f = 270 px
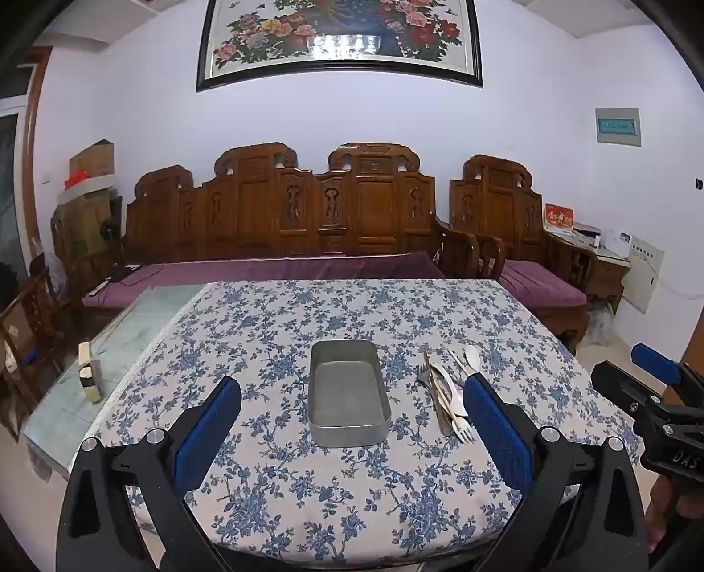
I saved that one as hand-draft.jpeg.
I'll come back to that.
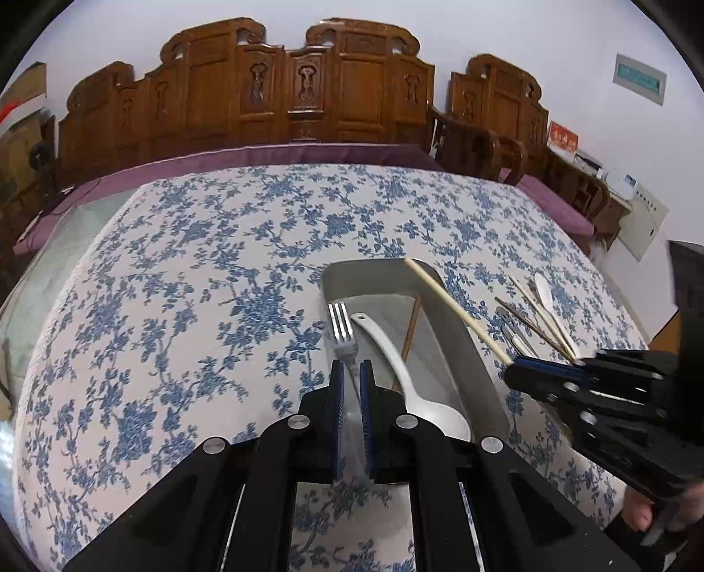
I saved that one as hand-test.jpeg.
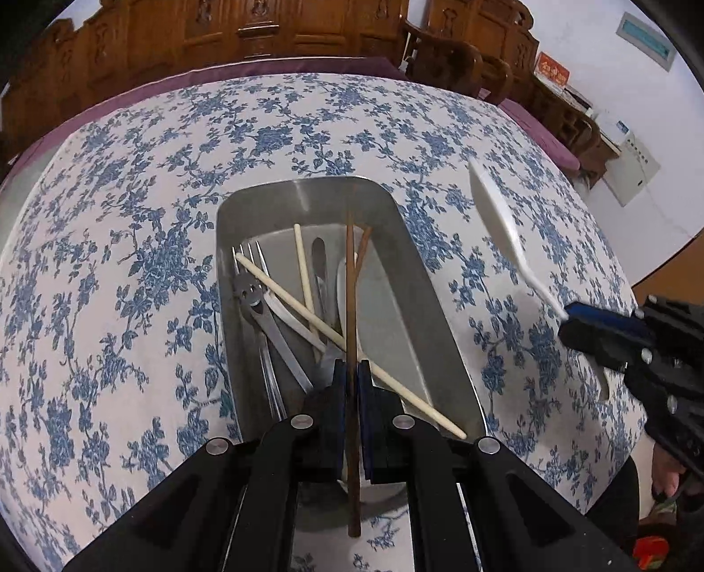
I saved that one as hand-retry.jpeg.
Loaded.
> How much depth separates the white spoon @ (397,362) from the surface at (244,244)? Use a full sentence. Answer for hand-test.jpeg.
The front-to-back separation from the white spoon @ (397,362) back to the surface at (244,244) is 0.14m.
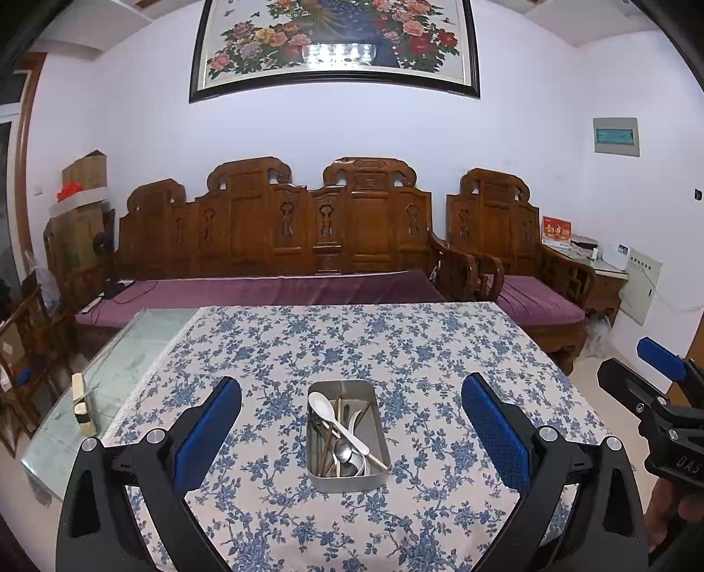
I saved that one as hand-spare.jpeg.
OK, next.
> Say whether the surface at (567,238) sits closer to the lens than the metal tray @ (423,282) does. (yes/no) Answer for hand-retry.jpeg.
no
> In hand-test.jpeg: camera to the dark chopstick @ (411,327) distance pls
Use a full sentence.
The dark chopstick @ (411,327) sits 0.29m from the camera.
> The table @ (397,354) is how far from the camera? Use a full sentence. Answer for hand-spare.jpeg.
The scene depth at the table @ (397,354) is 0.66m.
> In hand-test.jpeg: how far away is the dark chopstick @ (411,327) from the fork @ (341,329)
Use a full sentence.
The 3D distance between the fork @ (341,329) and the dark chopstick @ (411,327) comes to 0.08m.
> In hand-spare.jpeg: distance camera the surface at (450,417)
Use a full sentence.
The surface at (450,417) has a depth from the camera of 0.46m.
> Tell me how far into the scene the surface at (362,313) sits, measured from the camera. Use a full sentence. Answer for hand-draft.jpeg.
Seen from the camera, the surface at (362,313) lies at a depth of 0.73m.
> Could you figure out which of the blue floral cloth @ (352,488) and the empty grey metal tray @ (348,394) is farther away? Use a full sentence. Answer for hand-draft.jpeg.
Seen from the camera, of the blue floral cloth @ (352,488) and the empty grey metal tray @ (348,394) the further one is the empty grey metal tray.
